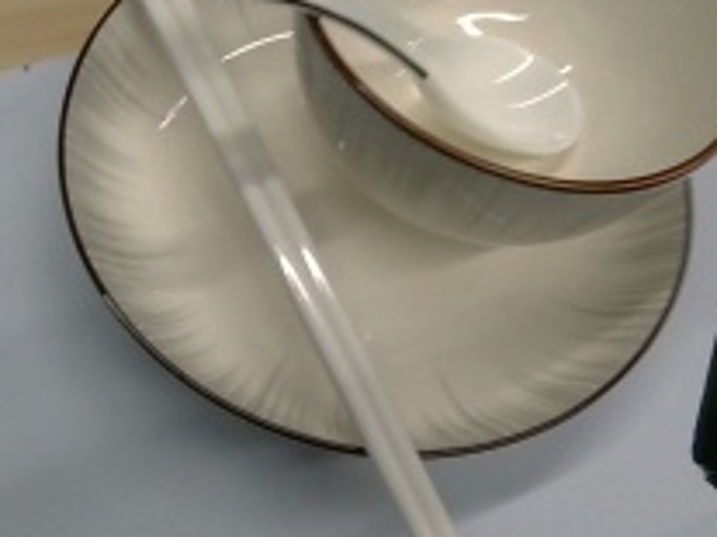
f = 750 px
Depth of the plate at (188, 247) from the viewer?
21.7cm.
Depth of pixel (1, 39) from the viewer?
27.2cm.
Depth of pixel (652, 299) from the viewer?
21.4cm.
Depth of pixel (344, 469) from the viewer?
20.3cm.
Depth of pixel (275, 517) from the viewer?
19.4cm.
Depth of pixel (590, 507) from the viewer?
21.3cm.
